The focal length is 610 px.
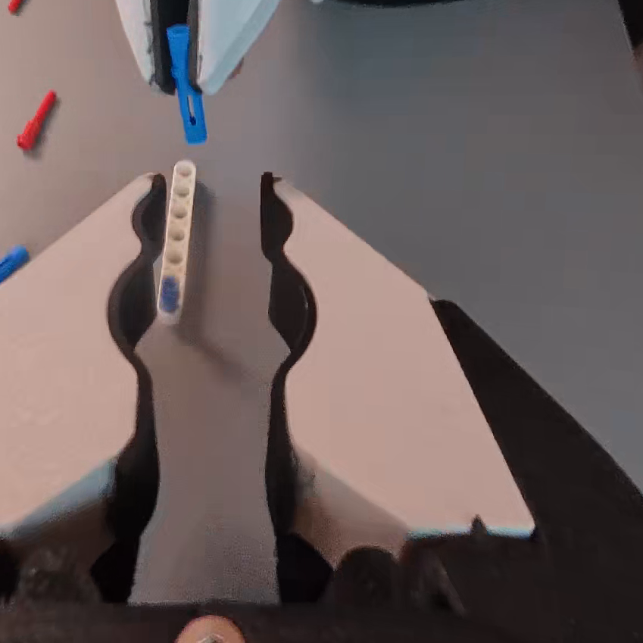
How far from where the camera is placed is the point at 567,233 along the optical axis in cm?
22.9

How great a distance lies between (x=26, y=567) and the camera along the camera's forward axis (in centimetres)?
6.0

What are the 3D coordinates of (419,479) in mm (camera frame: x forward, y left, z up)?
(75, -10, -17)

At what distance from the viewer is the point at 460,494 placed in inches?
2.92

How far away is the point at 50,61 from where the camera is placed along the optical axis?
0.668 ft

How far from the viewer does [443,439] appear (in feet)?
0.261

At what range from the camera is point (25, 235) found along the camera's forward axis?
0.589 ft

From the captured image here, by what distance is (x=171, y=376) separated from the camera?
0.177 metres

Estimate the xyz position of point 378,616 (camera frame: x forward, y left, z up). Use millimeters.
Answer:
(58, -4, -25)

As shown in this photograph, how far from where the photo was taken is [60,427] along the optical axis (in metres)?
0.072

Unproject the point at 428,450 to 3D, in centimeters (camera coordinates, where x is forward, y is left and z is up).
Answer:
(7.8, -1.1, -1.4)

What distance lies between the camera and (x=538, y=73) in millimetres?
256
